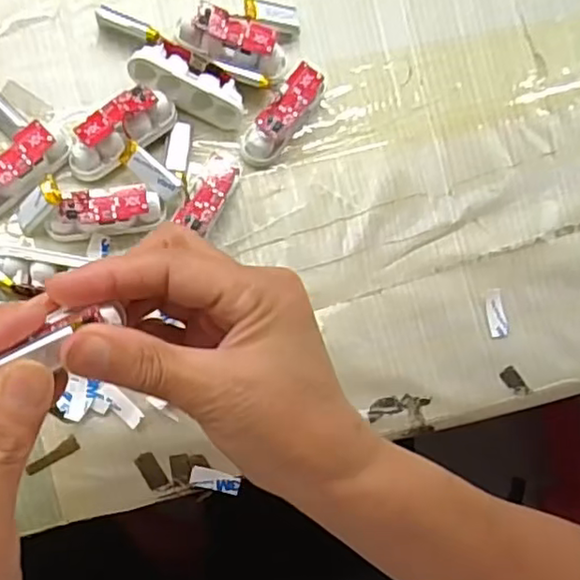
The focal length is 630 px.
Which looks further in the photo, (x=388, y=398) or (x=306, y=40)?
(x=306, y=40)

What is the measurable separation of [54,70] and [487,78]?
246mm

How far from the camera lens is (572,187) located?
0.41 metres

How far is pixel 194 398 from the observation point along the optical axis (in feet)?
0.72

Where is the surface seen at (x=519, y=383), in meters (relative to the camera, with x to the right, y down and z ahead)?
(0.128, 0.058, 0.372)

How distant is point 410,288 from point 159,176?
150 millimetres

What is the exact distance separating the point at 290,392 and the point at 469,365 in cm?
17.0

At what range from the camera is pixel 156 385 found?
0.22 meters

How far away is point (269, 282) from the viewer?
0.24 meters

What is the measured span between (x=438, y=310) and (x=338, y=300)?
0.06 metres

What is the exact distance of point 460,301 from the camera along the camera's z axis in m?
0.38

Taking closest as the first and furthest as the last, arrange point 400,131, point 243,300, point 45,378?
1. point 45,378
2. point 243,300
3. point 400,131

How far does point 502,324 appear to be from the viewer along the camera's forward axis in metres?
0.38

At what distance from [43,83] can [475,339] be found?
274mm

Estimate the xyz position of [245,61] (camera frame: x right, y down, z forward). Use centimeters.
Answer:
(-2.8, -11.7, 37.3)

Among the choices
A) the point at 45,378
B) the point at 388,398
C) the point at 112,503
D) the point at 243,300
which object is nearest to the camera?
the point at 45,378

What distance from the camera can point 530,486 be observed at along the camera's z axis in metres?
1.13

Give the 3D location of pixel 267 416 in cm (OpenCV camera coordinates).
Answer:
(-0.9, 4.7, 22.4)

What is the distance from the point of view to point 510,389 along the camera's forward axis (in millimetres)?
371

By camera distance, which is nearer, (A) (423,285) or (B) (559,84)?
(A) (423,285)

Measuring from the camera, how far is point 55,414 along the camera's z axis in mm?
307

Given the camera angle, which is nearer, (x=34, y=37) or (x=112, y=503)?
(x=112, y=503)

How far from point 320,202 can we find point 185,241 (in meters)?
0.13
